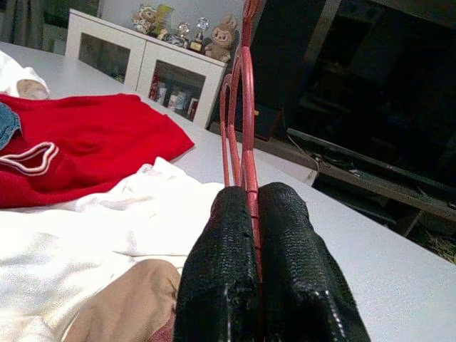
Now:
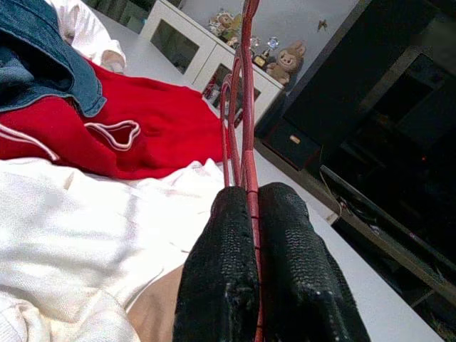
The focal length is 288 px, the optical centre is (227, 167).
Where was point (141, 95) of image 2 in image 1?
[69, 114]
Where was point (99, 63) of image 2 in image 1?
[17, 95]
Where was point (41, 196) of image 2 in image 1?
out of view
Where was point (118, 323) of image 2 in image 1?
out of view
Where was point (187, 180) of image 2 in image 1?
[135, 185]
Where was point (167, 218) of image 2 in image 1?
[115, 230]
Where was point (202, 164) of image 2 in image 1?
[152, 165]
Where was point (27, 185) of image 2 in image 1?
out of view
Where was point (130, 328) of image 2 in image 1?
out of view
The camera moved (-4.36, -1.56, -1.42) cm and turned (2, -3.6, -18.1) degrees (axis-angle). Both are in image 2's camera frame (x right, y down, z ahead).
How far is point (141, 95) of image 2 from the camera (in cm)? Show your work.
In image 1: (69, 114)
Lens distortion: small
Without the rotation = (69, 114) rotated by (-2, 3.6, 18.1) degrees = (114, 84)
Disparity in x = 114 - 141 = -27 px
Pixels from centre = 114 - 227 = -113 px
Depth = (focal length × move right - pixels from centre × move ahead) / disparity = (288 × (-4.36) - (-113) × (-1.42)) / (-27) = (-1255.68 - 160.46) / (-27) = -1416.14 / (-27) = 52.4 cm
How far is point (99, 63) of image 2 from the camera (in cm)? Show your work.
In image 1: (17, 95)
Lens distortion: small
Without the rotation = (17, 95) rotated by (-2, 3.6, 18.1) degrees = (74, 52)
Disparity in x = 74 - 99 = -25 px
Pixels from centre = 74 - 227 = -153 px
Depth = (focal length × move right - pixels from centre × move ahead) / disparity = (288 × (-4.36) - (-153) × (-1.42)) / (-25) = (-1255.68 - 217.26) / (-25) = -1472.94 / (-25) = 58.9 cm
